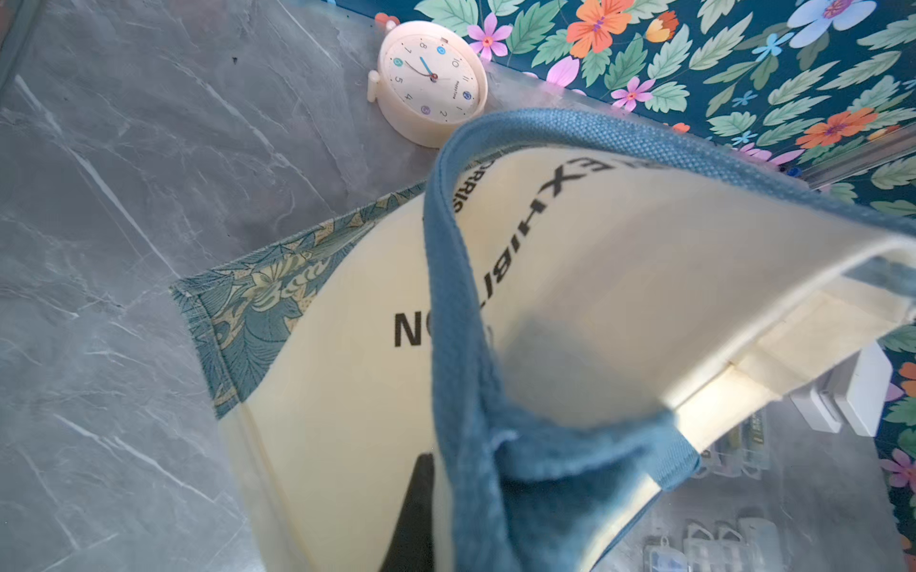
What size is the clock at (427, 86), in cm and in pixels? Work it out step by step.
Real span ~ 13.0 cm
Edges: (408, 139), (448, 29)
Span in pixels = sqrt((448 - 408)**2 + (139 - 29)**2) = 117 px
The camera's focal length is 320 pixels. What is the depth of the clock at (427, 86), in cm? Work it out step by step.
Depth = focal length * real span / span in pixels = 320 * 13.0 / 117 = 35.6 cm
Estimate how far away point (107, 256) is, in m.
0.258
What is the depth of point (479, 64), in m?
0.369
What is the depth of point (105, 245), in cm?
25.9
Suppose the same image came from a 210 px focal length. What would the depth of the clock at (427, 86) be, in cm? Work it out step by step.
Depth = focal length * real span / span in pixels = 210 * 13.0 / 117 = 23.3 cm
